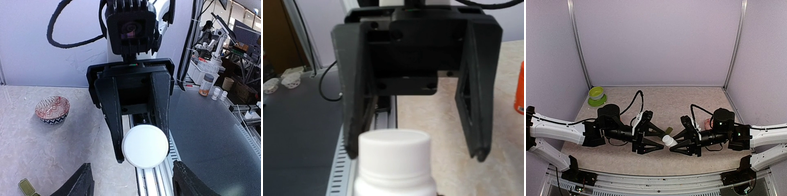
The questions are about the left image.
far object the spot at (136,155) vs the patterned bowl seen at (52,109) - the patterned bowl seen at (52,109)
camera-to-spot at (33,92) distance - 547 millimeters
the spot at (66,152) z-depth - 345 millimeters
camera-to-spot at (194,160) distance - 361 millimeters
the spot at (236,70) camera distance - 3085 millimeters
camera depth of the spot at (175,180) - 86 millimeters
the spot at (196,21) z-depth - 557 millimeters
